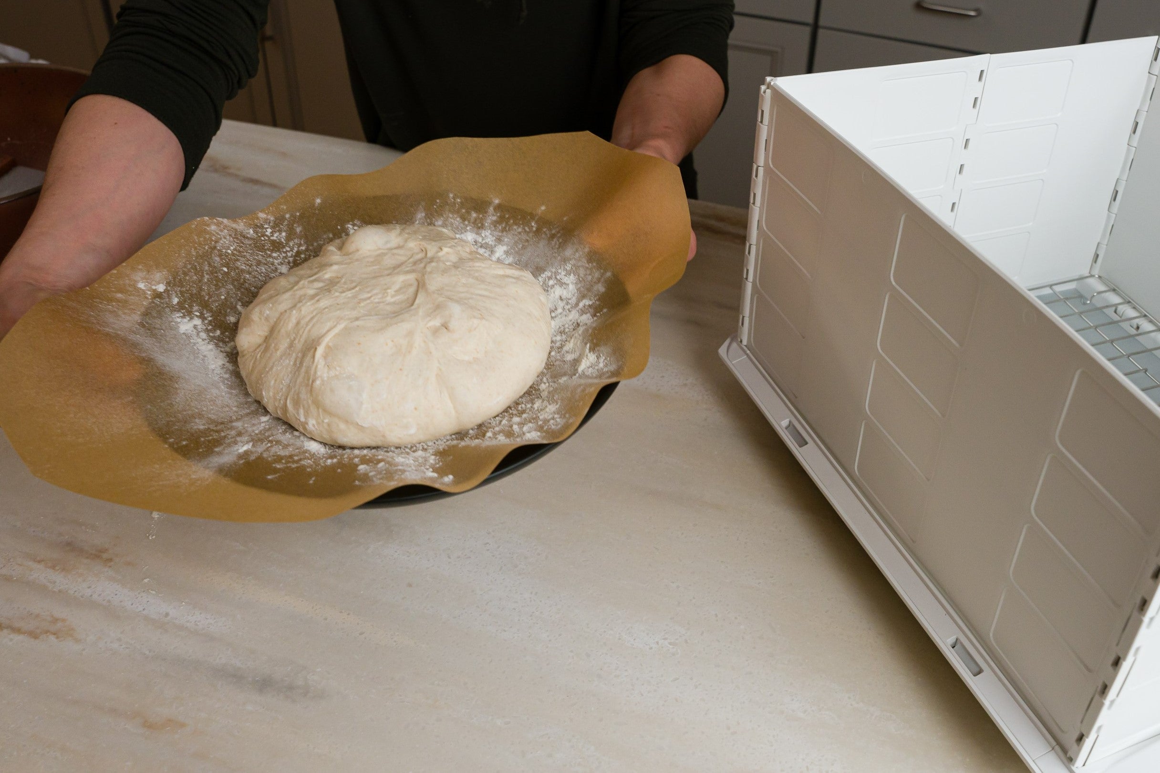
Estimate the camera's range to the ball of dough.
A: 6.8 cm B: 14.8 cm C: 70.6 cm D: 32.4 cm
C
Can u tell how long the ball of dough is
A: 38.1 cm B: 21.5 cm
B
